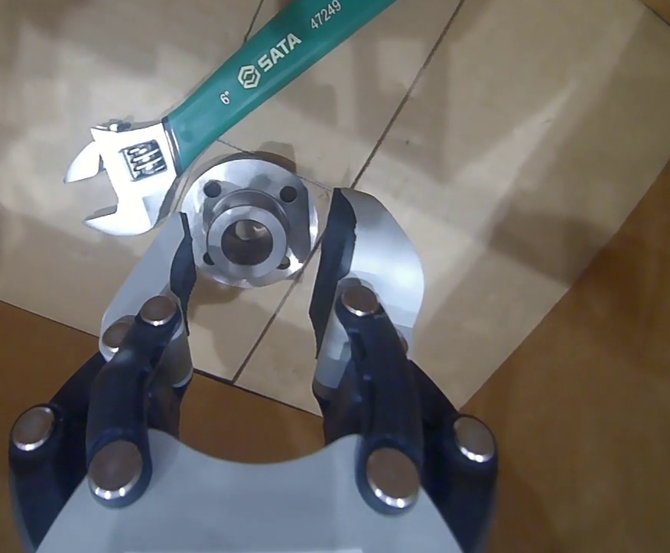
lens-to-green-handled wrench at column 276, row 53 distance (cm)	12
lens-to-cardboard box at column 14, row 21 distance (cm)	10
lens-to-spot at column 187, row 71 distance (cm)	12
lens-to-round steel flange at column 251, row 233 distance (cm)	13
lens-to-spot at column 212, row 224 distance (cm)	12
